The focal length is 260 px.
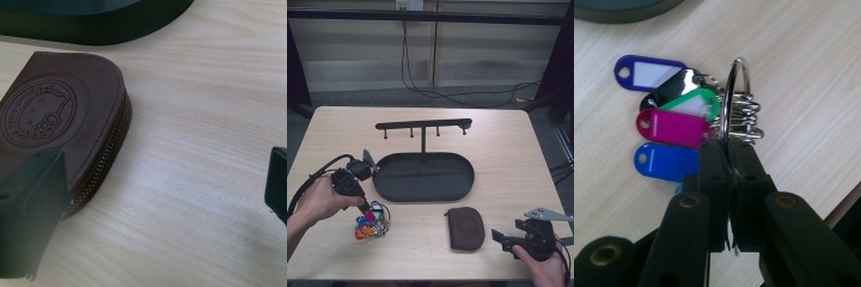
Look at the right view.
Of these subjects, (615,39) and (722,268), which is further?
(722,268)

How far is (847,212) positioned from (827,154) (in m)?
0.134

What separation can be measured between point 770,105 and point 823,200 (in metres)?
0.096

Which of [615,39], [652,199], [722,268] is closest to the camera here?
[615,39]

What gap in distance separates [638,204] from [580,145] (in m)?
0.056

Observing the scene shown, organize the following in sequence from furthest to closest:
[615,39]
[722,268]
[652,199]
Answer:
[722,268], [652,199], [615,39]

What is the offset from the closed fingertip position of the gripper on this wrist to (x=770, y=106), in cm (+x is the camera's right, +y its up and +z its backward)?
(3.7, 3.4, -7.9)

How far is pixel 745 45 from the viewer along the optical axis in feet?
0.585

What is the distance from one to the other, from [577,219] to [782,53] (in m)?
0.182

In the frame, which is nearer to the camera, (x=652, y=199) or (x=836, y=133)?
(x=652, y=199)

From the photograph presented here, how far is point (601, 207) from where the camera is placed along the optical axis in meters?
0.170

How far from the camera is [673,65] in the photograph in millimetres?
163

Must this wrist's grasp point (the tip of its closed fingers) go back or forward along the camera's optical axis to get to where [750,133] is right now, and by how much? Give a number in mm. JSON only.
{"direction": "forward", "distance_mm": 59}

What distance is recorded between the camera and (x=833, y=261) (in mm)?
53

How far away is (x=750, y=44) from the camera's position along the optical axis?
17.9cm

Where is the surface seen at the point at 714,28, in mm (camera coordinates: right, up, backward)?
(-2, 75, -170)

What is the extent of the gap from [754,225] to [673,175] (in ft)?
0.309

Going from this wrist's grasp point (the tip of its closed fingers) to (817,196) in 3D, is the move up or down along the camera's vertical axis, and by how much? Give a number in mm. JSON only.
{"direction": "down", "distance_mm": 37}

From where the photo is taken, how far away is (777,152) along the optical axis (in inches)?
7.98

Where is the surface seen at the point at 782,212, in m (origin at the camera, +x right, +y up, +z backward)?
(0.017, -0.018, -0.069)

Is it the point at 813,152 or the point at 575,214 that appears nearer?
the point at 575,214

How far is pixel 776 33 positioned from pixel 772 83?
3.3cm

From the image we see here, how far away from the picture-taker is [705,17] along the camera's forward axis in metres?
0.167

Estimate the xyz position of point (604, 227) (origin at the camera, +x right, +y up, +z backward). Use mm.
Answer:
(-78, -58, -174)

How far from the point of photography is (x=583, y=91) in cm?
15.3

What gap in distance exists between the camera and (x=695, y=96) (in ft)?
0.529

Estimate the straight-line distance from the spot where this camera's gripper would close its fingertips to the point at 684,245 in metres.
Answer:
0.061
